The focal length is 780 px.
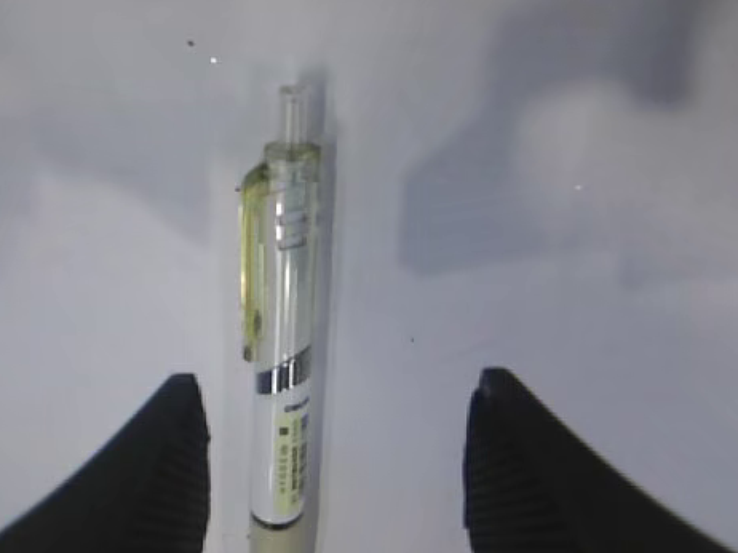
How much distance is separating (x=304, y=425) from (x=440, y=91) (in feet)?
0.246

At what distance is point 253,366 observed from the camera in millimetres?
170

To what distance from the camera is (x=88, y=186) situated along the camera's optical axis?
0.158 meters

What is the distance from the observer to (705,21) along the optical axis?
0.450 feet

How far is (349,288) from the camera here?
6.40 inches

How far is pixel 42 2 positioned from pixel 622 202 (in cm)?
11.6

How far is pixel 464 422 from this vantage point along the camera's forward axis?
0.568ft

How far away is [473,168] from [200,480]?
3.01 inches

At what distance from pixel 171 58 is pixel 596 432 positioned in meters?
0.116

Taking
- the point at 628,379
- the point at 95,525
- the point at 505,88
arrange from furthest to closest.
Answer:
the point at 628,379
the point at 505,88
the point at 95,525

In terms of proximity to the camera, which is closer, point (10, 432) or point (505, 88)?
point (505, 88)

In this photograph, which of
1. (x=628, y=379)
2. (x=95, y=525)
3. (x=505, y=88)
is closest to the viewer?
(x=95, y=525)

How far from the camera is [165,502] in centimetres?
9.5

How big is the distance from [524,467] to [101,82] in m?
0.108

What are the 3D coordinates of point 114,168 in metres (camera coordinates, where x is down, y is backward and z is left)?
(-0.022, -0.156, 0.052)

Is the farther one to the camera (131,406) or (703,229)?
(131,406)

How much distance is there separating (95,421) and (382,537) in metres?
0.072

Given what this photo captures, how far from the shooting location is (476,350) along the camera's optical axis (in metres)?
0.166

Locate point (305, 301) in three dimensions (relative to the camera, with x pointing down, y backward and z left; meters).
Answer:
(0.005, -0.157, 0.013)

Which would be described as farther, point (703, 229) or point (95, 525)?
point (703, 229)

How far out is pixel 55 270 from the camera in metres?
0.167

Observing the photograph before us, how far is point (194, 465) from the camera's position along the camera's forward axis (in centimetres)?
10.8

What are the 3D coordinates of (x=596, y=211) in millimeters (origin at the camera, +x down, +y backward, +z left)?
(-13, -152, -44)
